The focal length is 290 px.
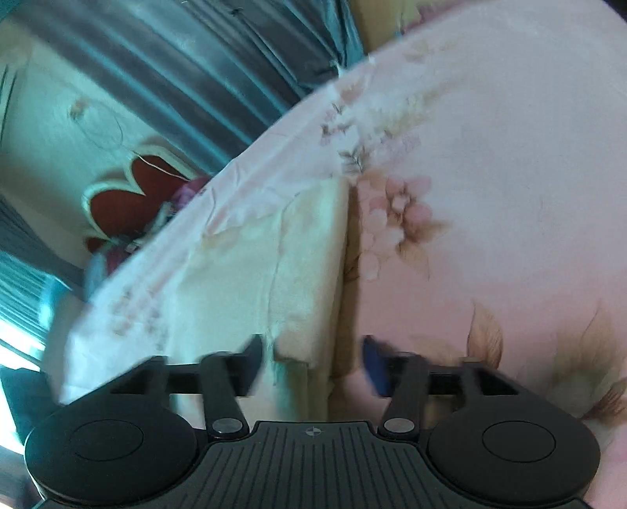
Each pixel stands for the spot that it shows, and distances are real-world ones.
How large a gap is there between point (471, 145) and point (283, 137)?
0.884ft

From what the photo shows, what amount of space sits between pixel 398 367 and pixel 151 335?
0.394m

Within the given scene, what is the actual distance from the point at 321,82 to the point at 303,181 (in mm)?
1213

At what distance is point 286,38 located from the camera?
3.365 ft

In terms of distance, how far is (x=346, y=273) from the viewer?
0.669 feet

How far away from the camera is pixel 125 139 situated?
1404 mm

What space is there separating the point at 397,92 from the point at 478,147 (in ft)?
0.464

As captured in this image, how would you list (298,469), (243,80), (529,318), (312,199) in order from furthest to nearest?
(243,80)
(312,199)
(529,318)
(298,469)

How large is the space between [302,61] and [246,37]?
296 mm

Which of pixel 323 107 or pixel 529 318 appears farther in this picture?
pixel 323 107

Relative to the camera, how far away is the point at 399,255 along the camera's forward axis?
0.594 feet

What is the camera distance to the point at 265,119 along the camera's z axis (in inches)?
54.41

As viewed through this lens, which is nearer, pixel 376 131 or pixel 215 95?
pixel 376 131

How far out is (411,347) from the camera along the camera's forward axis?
0.149 meters

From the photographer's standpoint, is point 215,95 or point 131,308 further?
point 215,95

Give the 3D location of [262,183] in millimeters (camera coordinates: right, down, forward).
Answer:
(-63, -110, 356)

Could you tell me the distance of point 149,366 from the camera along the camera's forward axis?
3.15 inches

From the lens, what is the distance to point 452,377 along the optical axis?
0.256ft

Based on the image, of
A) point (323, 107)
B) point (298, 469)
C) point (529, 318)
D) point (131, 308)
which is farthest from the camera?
point (131, 308)

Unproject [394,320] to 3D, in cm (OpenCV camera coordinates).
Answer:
(4.8, 2.9, 16.3)

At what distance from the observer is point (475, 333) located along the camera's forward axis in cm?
12.7

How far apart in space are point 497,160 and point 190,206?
52.1 cm

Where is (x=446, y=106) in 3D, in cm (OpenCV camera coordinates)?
(11.8, -14.4, 20.8)
